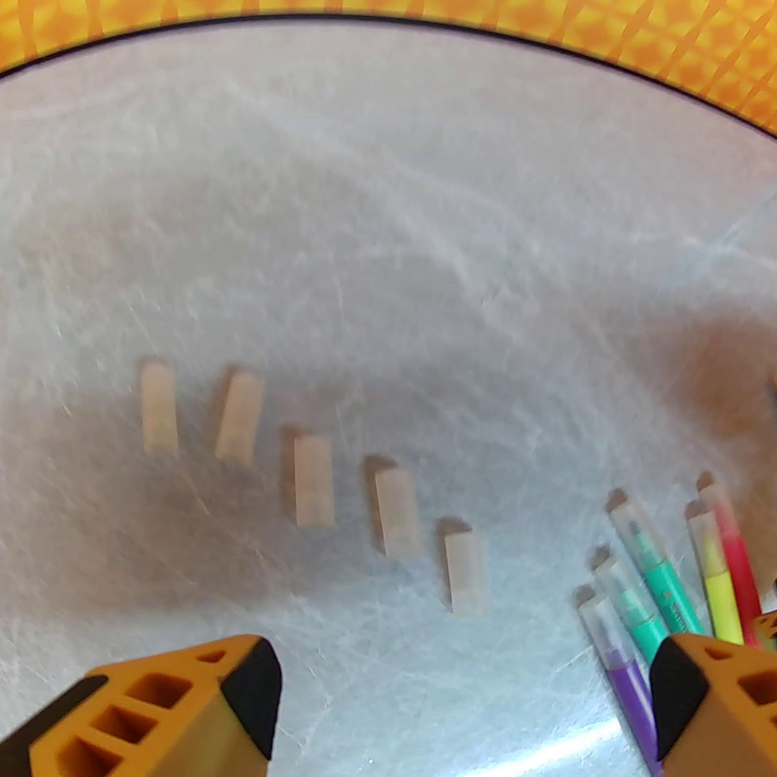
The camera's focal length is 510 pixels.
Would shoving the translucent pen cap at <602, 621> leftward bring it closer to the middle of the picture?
yes
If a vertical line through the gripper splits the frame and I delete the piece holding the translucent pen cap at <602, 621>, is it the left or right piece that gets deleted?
right
